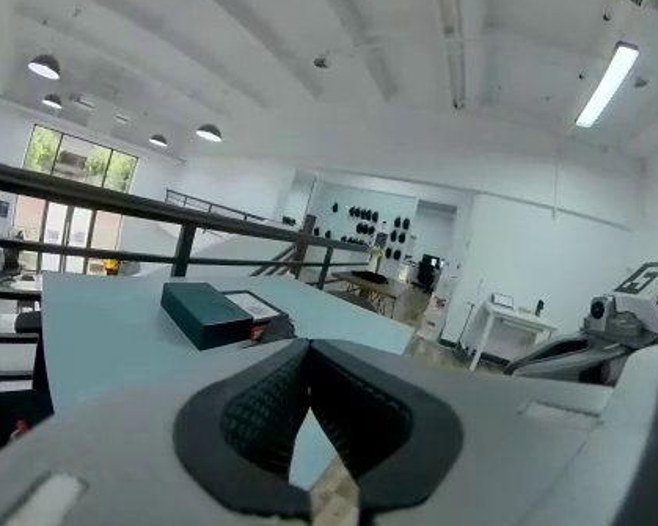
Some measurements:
Question: Less than 0.9 m between the lens and the spot at (344, 305)? Reply YES or NO.
Answer: NO

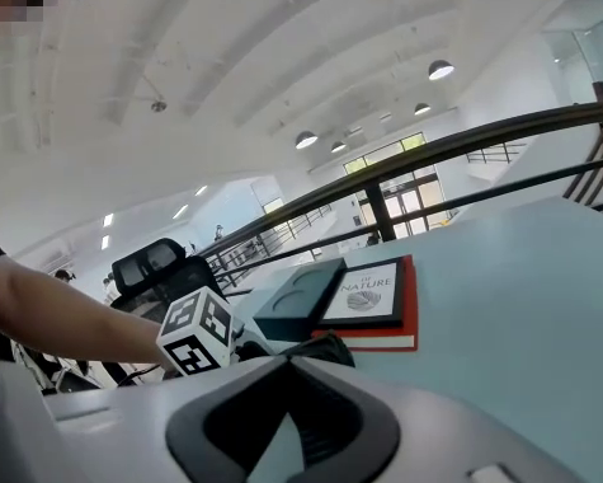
Question: Less than 3 m between the lens and the spot at (245, 211)? Reply YES or NO.
Answer: NO

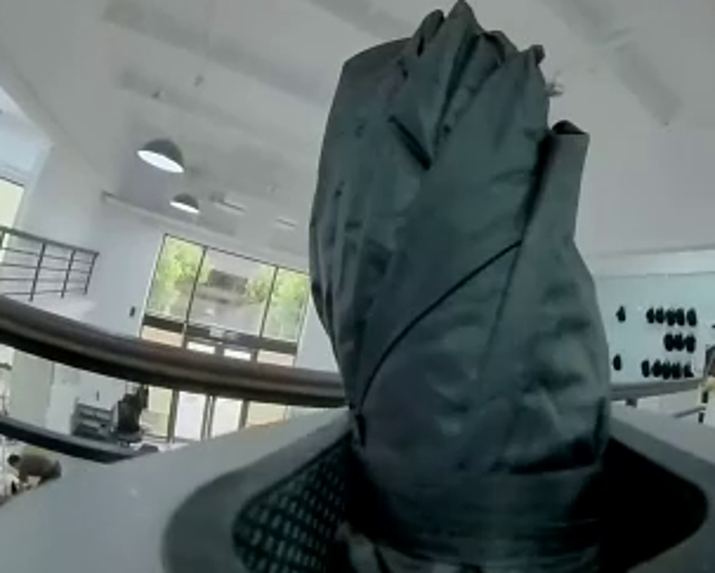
Question: Less than 3 m between the lens and the spot at (130, 222)? Reply YES or NO.
Answer: NO

